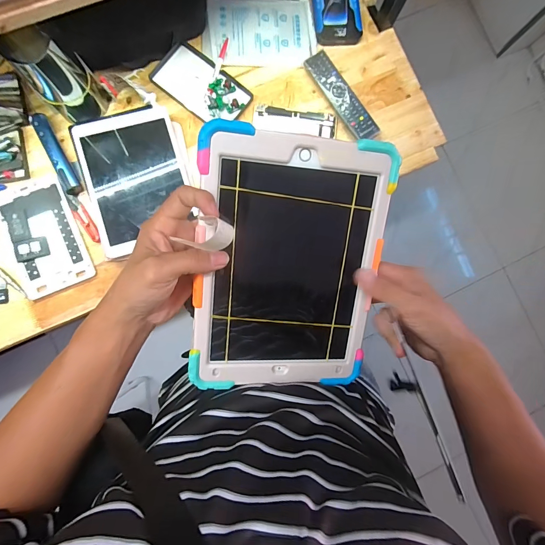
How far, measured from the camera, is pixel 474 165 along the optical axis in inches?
57.08

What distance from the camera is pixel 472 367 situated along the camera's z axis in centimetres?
31.6

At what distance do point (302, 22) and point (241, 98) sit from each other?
0.196m

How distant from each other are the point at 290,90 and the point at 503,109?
1.197 metres

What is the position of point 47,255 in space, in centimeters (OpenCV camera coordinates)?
(-40.6, -3.1, 59.6)

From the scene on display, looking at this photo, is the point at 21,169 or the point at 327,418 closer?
the point at 327,418

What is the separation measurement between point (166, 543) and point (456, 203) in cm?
174.0

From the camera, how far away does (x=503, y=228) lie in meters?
1.365

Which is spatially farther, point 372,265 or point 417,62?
point 417,62

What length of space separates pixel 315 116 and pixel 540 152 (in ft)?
3.958

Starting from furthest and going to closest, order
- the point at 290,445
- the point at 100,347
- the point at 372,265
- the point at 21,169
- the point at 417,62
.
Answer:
the point at 417,62, the point at 21,169, the point at 372,265, the point at 100,347, the point at 290,445

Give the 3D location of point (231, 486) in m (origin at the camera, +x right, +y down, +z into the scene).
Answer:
(-0.028, 0.144, 0.223)

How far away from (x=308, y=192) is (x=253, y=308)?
0.249 metres

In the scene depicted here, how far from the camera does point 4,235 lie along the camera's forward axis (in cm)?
59.0

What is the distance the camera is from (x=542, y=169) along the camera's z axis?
4.356ft

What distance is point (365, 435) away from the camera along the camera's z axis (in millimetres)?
309

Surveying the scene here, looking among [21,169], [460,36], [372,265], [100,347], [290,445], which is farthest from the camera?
[460,36]

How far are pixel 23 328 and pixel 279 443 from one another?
0.552 metres

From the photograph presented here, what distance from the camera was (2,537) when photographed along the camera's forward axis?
0.238 meters

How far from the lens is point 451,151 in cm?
152.0

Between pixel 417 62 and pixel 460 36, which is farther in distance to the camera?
pixel 417 62

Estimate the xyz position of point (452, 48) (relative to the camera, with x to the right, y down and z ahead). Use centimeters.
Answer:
(76.3, -95.1, 140.5)

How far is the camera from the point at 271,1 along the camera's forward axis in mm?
650
